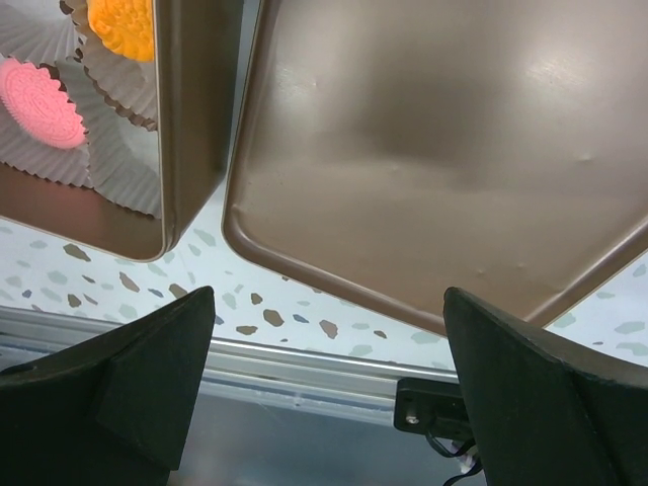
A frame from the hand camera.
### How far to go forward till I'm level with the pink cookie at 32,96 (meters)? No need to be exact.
0.09m

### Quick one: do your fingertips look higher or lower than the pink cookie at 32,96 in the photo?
lower

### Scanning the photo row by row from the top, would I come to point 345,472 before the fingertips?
no

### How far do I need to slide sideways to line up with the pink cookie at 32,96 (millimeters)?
142mm left

